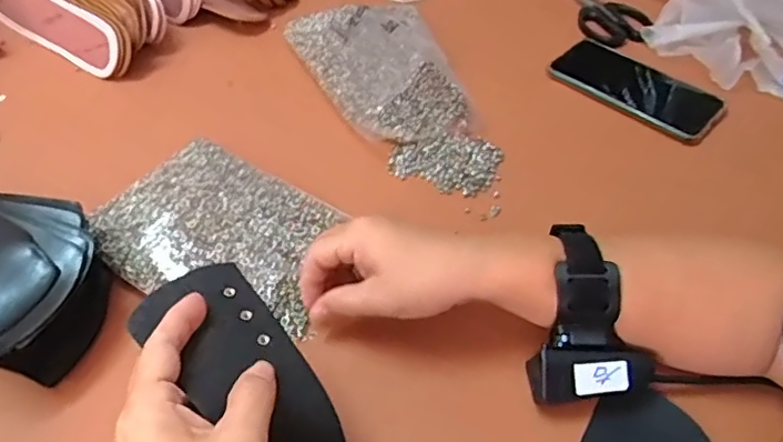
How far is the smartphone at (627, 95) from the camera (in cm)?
59.0
